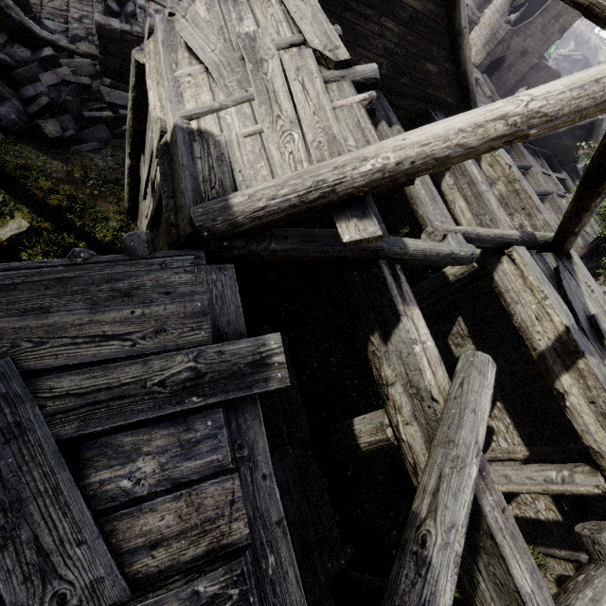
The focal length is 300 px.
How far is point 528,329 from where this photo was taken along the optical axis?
614 centimetres

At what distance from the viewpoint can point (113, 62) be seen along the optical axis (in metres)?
10.3

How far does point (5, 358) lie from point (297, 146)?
3.38 m

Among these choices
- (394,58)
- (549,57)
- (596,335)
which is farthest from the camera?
(549,57)

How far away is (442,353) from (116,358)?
11.1 m

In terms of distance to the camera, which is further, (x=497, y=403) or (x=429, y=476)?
(x=497, y=403)

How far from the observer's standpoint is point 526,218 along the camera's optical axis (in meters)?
8.30

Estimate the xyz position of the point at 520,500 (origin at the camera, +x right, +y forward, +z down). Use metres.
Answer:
(6.50, 9.06, 5.90)

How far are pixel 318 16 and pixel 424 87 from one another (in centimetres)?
459

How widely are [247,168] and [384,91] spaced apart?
5.84 meters

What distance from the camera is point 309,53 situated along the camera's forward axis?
4.06 m

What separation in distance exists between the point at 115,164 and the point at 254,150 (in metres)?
8.66

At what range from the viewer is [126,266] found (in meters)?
2.83

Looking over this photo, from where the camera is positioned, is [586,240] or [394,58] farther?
[586,240]

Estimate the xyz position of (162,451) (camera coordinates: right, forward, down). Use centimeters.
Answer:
(-105, 227, 111)

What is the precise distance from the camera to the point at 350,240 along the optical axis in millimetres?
3186

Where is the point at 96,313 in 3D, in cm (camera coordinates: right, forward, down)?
(-175, 256, 9)

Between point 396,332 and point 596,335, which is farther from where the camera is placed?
point 596,335

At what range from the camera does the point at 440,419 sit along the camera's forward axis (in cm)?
333

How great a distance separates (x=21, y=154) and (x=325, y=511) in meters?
11.8

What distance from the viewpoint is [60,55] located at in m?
9.75

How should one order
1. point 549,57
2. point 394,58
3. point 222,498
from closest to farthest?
point 222,498, point 394,58, point 549,57

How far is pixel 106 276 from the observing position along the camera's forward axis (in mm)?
2738
